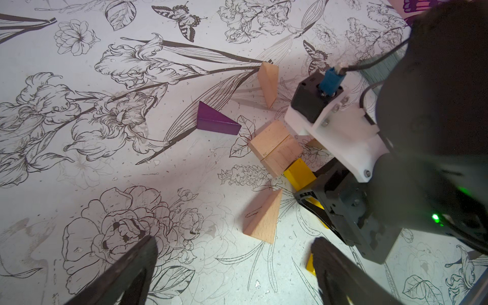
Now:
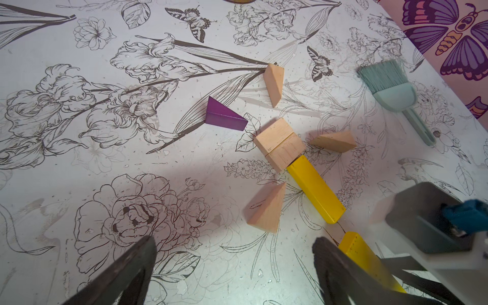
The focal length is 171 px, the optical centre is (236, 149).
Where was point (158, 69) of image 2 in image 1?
[146, 72]
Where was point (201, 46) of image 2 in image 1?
[191, 45]
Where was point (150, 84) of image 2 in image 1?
[137, 90]
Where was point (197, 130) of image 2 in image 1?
[189, 137]
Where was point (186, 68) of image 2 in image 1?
[176, 71]
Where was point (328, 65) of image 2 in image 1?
[325, 60]
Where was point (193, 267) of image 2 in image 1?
[187, 281]
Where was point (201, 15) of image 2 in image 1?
[190, 12]
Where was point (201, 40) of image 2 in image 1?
[191, 39]
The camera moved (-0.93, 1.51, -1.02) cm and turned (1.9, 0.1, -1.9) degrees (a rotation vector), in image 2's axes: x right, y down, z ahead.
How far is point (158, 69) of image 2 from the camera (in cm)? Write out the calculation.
Same point in image 1: (146, 72)
Lens distortion: small, but non-square pixels can throw off triangulation
Depth ≈ 26.9 cm
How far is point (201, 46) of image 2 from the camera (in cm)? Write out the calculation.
Same point in image 1: (191, 45)
Lens distortion: small, but non-square pixels can throw off triangulation
Depth ≈ 30.5 cm
